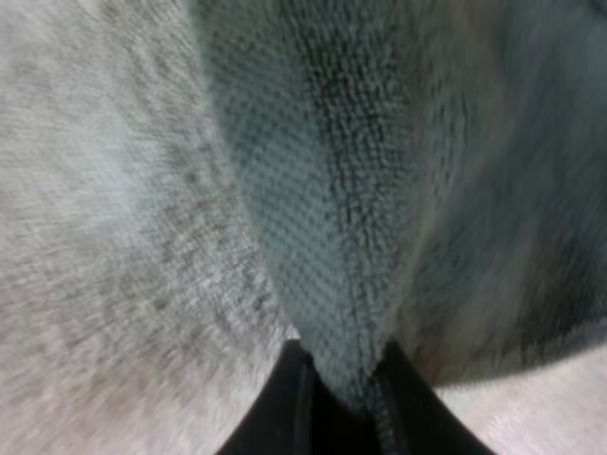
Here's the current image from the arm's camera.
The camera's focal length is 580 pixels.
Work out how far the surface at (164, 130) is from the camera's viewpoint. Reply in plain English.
0.183 m from the camera.

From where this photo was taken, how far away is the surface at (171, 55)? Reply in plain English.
0.181 m or so.

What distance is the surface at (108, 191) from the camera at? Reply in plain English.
About 0.180 m.

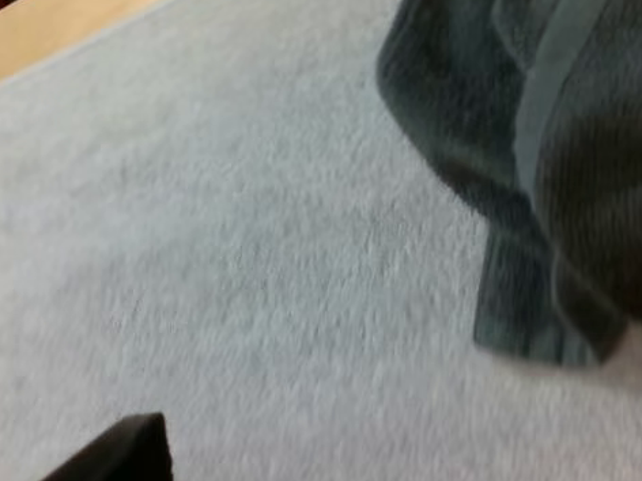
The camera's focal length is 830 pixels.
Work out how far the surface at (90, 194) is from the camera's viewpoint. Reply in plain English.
0.456 m from the camera.

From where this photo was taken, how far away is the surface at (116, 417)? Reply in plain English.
0.404 m or so.

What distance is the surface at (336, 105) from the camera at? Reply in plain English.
About 0.372 m.

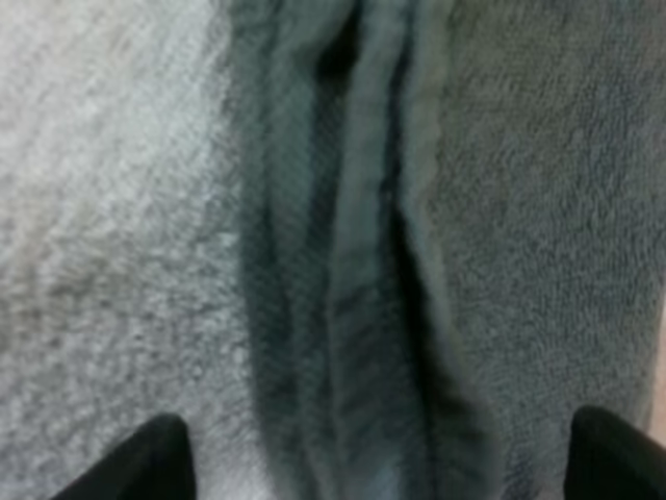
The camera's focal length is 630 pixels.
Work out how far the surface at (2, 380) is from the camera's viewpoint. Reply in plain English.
0.095 m from the camera.

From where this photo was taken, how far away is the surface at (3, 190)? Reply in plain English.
0.090 m or so.

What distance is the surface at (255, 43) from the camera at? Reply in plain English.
About 0.114 m.

